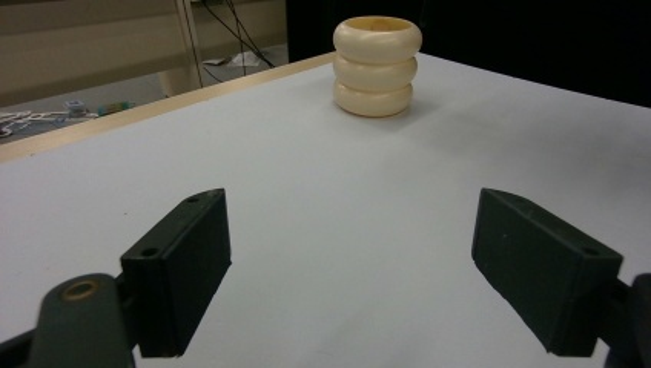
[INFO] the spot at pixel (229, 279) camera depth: 22.3 cm.
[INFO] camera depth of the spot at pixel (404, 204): 28.7 cm.
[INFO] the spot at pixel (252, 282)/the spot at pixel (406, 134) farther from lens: The spot at pixel (406, 134).
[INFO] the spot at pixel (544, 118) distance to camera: 42.2 cm.
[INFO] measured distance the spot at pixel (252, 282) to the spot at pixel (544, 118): 41.2 cm.
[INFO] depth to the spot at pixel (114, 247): 24.4 cm.
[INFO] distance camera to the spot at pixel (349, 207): 28.2 cm.
